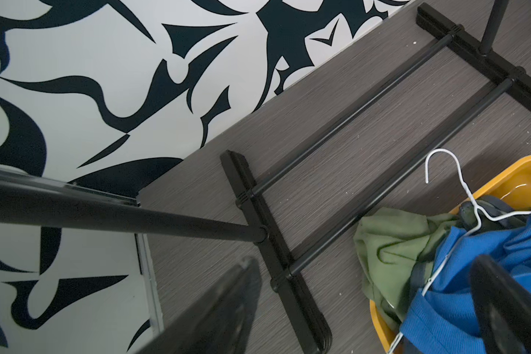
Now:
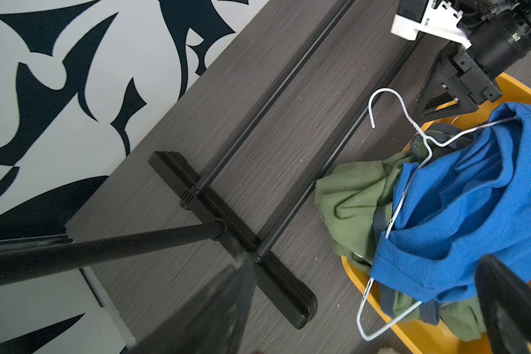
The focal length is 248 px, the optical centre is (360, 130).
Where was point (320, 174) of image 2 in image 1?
[363, 212]
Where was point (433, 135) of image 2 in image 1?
[484, 206]
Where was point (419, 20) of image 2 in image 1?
moved
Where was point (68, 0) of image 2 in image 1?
[210, 21]
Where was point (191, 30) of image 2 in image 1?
[282, 58]
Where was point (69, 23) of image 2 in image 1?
[203, 37]
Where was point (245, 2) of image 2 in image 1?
[329, 43]
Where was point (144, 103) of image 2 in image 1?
[229, 107]
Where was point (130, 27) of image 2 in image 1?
[242, 48]
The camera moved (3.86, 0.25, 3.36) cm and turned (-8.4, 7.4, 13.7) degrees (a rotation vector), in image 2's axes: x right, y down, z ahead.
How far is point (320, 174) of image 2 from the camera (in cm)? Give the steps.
Same point in image 1: (363, 212)
Lens distortion: small, but non-square pixels can throw off triangulation
Estimated depth ~ 41.0 cm
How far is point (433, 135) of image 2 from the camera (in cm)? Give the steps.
Same point in image 1: (484, 206)
Lens distortion: small
With the camera's turn undone = (484, 206) rotated by (8.4, -7.4, -13.7) degrees = (453, 140)
Disparity in x = 453 - 433 = 20 px
Pixels from centre = 453 - 360 = 93 px
Depth = (focal length * move right - pixels from centre * move ahead) / disparity = (248 * 3.86 - 93 * 3.36) / 20 = (957.28 - 312.48) / 20 = 644.8 / 20 = 32.2 cm
